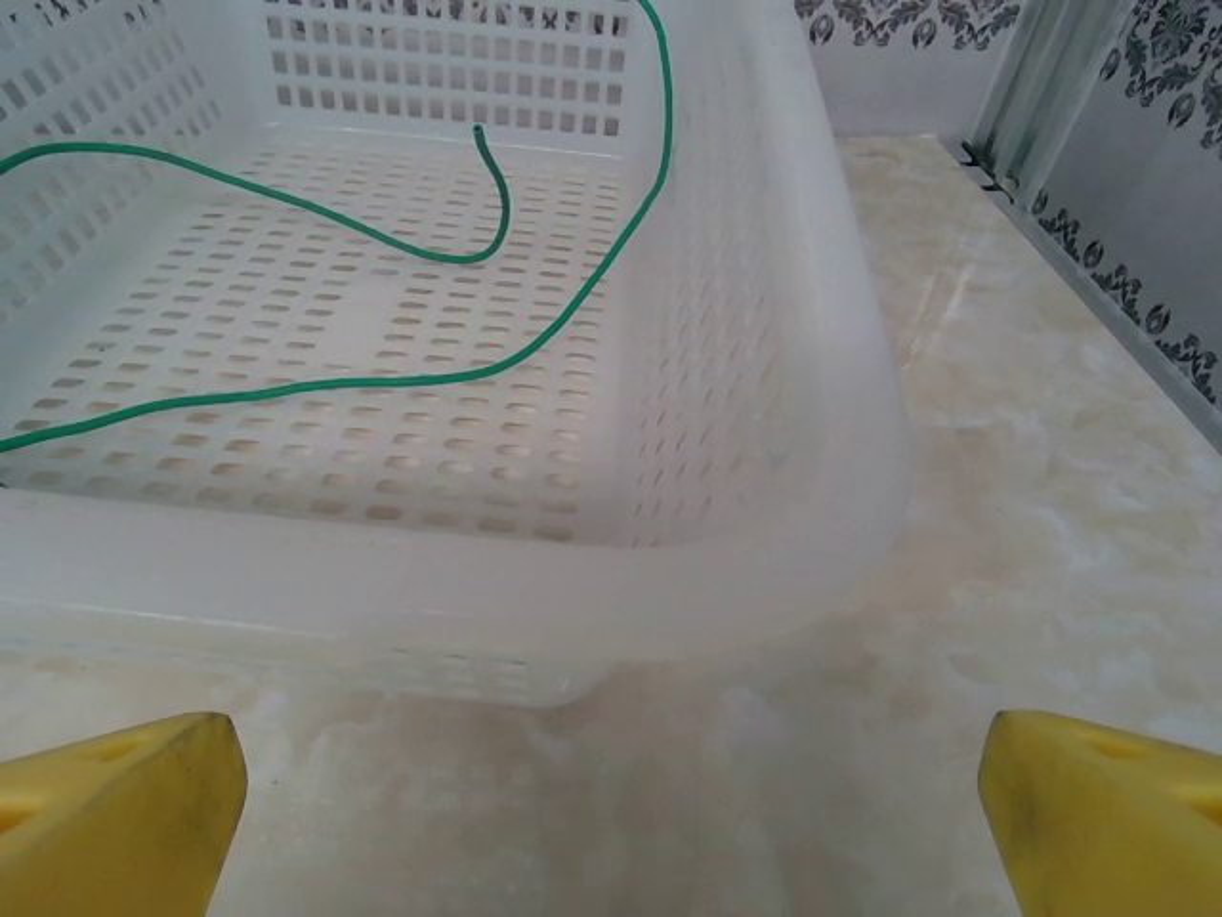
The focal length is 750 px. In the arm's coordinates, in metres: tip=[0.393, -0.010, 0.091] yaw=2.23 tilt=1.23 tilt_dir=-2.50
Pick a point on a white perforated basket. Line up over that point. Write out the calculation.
White perforated basket: pixel (764, 575)
Going straight down, the gripper lands at: (616, 750)
Gap right in the picture ≈ 0.016 m
Gap up in the picture ≈ 0.009 m
Picture right, in the arm's axes = (cos(yaw), sin(yaw)) = (cos(2.23), sin(2.23)) = (-0.612, 0.790)
Picture up, in the arm's axes = (-sin(yaw), cos(yaw)) = (-0.790, -0.612)
Move = gap right * picture right + gap up * picture up = 0.016 * (-0.612, 0.790) + 0.009 * (-0.790, -0.612) = (-0.017, 0.007) m
Target = tip + move = (0.393, -0.010) + (-0.017, 0.007) = (0.376, -0.003) m
Distance to move = sqrt((-0.017)^2 + 0.007^2) = 0.018 m
Lined up to begin with (within 0.02 m)? 0.018 < 0.02, so yes
